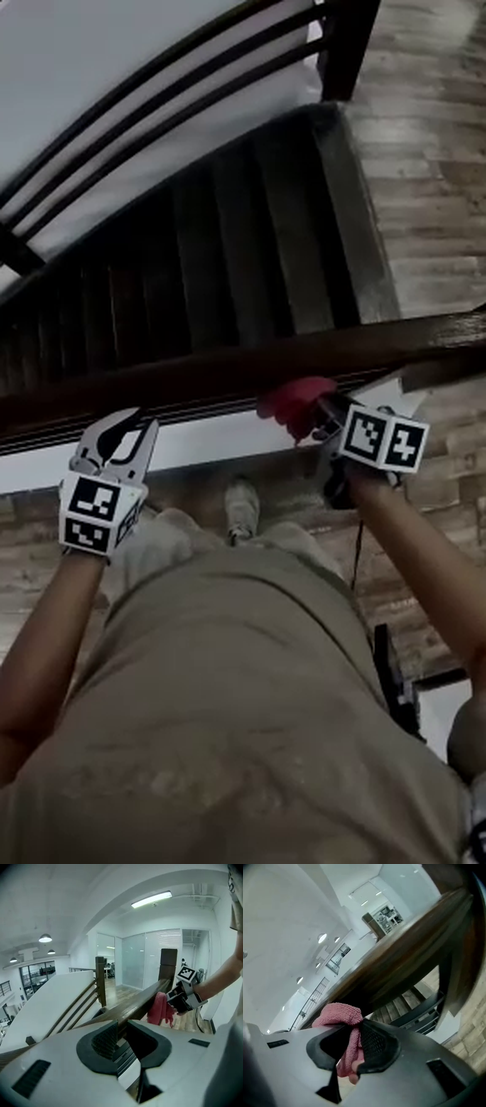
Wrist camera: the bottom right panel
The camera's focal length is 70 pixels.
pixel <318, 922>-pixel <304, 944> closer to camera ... Pixel <318, 922>.
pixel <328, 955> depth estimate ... 5.60 metres.
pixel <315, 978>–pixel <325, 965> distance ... 2.06 metres.
